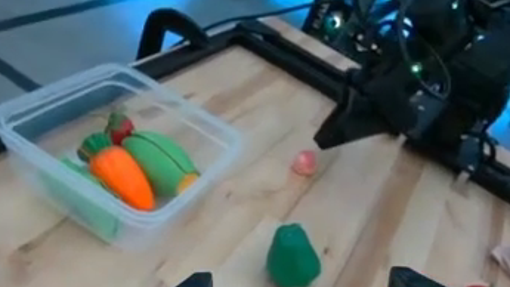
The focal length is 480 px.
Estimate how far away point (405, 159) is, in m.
0.711
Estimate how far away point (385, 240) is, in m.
0.552
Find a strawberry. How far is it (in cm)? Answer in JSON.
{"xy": [120, 127], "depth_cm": 48.2}
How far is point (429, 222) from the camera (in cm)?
61.0
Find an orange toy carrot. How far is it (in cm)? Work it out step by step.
Location: (113, 166)
Endpoints: (98, 152), (155, 202)
Size in pixels = √((155 - 98)² + (202 - 152)²) = 76 px
Actual size ≈ 6.8 cm
Distance from the camera = focal length × actual size / size in pixels = 480 × 6.8 / 76 = 42.9 cm
